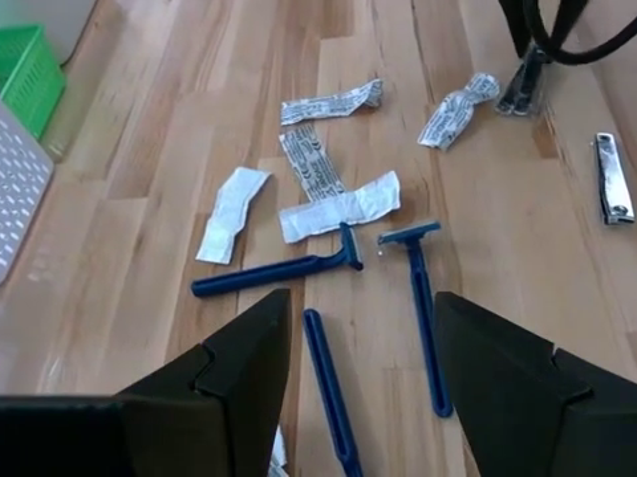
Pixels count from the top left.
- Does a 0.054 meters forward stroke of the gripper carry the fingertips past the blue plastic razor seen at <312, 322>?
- No
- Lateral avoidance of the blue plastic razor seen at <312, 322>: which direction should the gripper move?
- Right
